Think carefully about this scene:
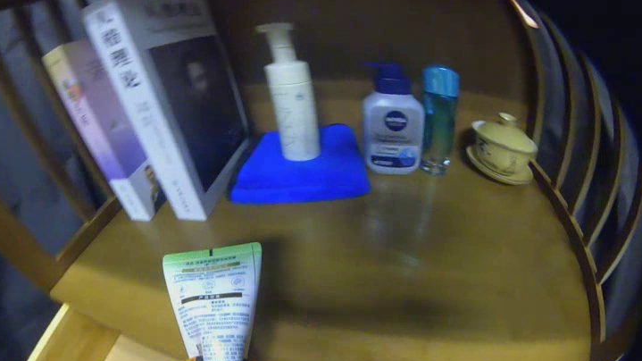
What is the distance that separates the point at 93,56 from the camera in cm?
18.6

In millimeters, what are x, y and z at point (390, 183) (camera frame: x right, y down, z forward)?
(75, 1, 312)

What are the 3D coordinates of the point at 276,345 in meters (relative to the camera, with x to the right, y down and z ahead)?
(-0.023, 0.118, 0.156)

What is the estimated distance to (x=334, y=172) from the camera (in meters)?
0.293

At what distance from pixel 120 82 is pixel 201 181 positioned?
13.1 cm

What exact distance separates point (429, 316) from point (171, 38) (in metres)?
0.323

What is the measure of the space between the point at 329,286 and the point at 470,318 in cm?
11.3

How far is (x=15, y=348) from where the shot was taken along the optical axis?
0.336 metres

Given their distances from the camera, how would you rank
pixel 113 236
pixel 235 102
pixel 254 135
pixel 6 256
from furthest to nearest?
pixel 254 135 → pixel 235 102 → pixel 113 236 → pixel 6 256

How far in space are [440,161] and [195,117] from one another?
0.857ft

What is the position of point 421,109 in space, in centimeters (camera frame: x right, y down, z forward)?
(10.8, -8.7, 28.4)

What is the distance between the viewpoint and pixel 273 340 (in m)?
0.160

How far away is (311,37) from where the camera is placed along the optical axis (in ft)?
1.116

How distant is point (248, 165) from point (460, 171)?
253 millimetres

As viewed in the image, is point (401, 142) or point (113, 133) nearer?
point (113, 133)

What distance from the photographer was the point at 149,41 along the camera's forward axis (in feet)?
0.601

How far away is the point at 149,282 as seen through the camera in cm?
20.0

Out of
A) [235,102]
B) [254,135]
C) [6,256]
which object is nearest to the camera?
[6,256]

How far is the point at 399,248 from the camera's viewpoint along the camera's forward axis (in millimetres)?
231

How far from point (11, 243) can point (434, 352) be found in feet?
1.189

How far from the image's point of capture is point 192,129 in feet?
0.811

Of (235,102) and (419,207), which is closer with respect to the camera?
(419,207)

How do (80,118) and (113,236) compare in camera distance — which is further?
(113,236)
